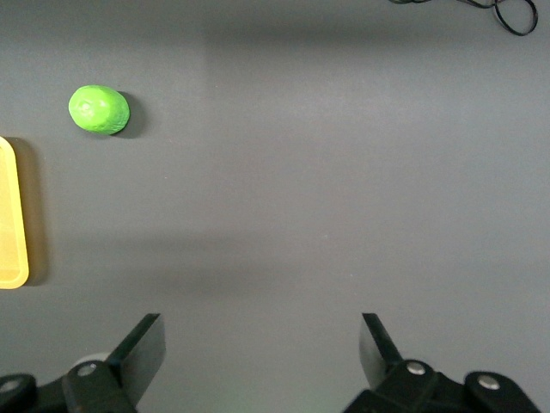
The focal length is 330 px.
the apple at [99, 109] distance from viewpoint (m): 0.479
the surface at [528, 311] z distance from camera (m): 0.609
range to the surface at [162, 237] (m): 0.581
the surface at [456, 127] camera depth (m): 0.543
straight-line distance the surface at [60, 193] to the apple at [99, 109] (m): 0.185
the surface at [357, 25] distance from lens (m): 0.512
